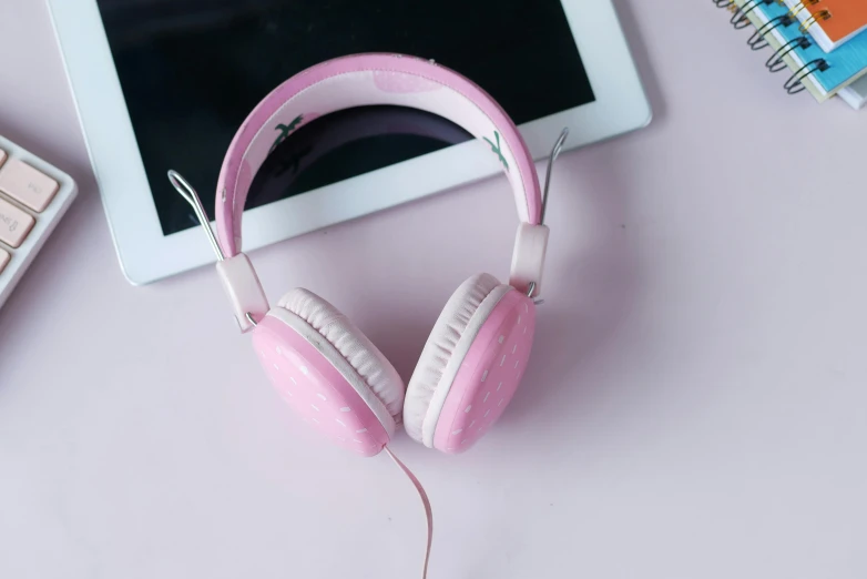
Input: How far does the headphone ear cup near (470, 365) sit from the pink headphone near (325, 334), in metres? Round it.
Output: around 0.06 m
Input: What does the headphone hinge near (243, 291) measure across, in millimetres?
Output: around 14 mm
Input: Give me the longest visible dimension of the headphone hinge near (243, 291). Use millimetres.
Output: around 29 mm
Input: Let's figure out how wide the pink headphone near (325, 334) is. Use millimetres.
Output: around 124 mm
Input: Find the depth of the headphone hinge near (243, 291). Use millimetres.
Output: around 424 mm
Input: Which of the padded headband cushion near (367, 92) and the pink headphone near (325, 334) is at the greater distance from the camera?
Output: the padded headband cushion
